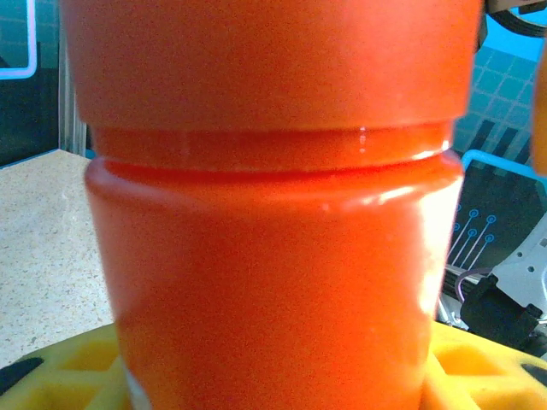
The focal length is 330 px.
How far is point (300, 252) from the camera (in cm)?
4.1
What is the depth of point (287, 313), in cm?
4.3
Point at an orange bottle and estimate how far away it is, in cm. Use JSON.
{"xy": [273, 257], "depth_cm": 4.1}
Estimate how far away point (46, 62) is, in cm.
61.3
